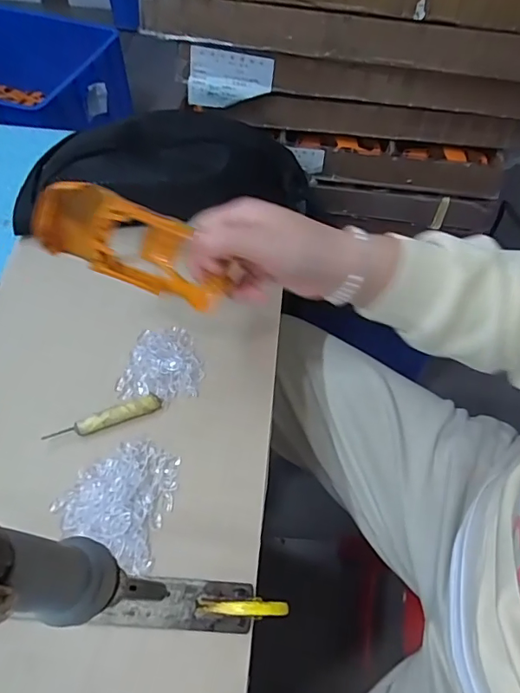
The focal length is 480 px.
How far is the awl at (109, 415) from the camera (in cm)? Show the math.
Endpoints: (42, 441), (161, 399)
Real size ≈ 10.0 cm
Size in pixels = √((161 - 42)² + (441 - 399)²) = 126 px
Distance from the camera = focal length · real size / size in pixels = 480 · 10.0 / 126 = 38.1 cm
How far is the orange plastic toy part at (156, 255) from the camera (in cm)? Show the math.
Endpoints: (34, 206), (231, 287)
Real size ≈ 15.3 cm
Size in pixels = √((231 - 34)² + (287 - 206)²) = 213 px
Distance from the camera = focal length · real size / size in pixels = 480 · 15.3 / 213 = 34.5 cm
